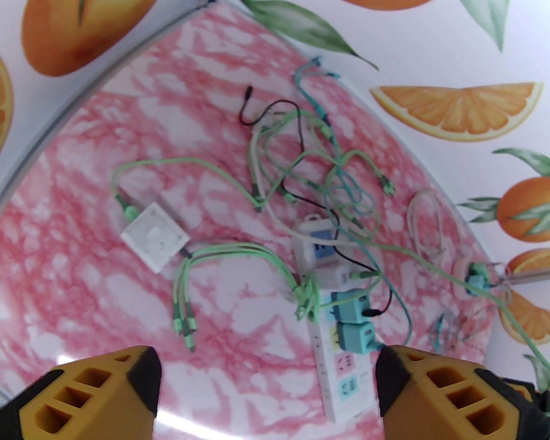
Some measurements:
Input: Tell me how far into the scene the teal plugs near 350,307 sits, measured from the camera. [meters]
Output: 0.323 metres
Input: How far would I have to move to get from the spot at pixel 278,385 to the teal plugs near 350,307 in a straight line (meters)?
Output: 0.142 metres
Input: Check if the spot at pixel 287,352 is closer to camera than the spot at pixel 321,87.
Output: yes
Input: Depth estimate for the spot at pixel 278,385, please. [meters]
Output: 0.334 metres
